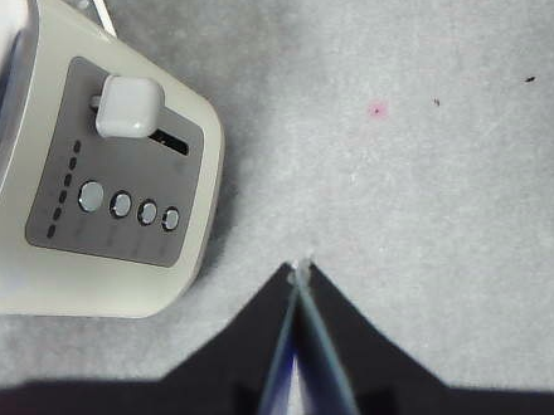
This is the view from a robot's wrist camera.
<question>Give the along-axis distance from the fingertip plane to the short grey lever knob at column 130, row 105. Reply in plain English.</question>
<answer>Around 4.5 in to go.</answer>
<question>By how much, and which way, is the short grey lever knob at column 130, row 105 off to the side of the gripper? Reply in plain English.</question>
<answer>Roughly 2.9 in to the left.</answer>
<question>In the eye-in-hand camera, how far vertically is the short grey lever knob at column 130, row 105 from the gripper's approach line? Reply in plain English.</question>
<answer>The short grey lever knob at column 130, row 105 is 0.4 in up.</answer>
